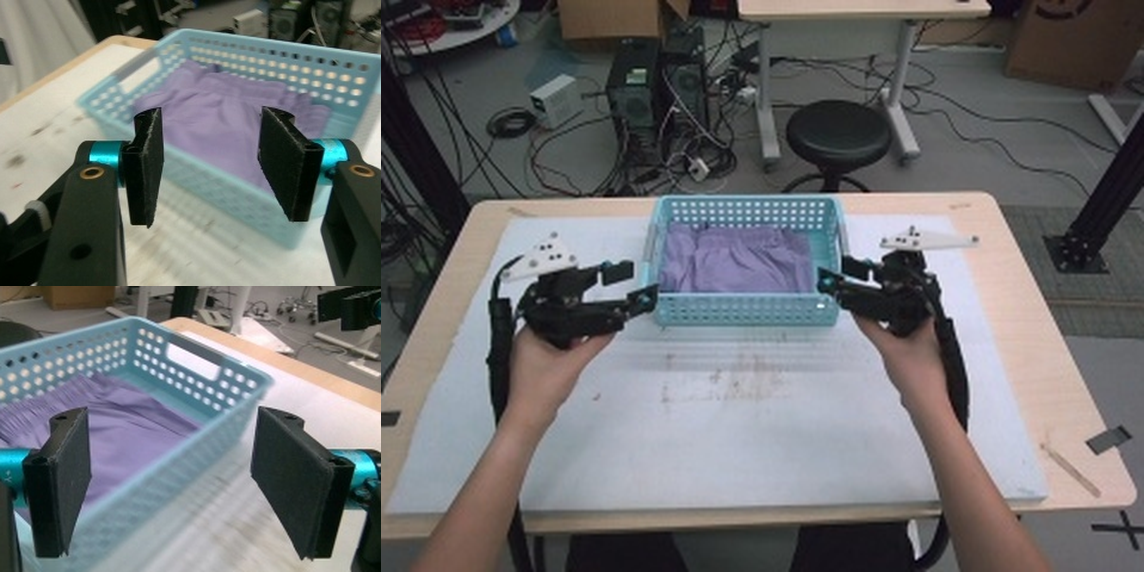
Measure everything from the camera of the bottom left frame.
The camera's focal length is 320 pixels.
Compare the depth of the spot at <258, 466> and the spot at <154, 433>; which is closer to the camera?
the spot at <258, 466>
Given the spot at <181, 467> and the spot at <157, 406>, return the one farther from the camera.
the spot at <157, 406>
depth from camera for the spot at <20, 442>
around 27.5 cm
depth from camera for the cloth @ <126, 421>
around 35.5 cm
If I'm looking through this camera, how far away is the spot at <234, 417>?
around 31.4 cm
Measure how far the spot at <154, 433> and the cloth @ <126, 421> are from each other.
around 3.4 cm
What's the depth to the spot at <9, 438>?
around 28.1 cm
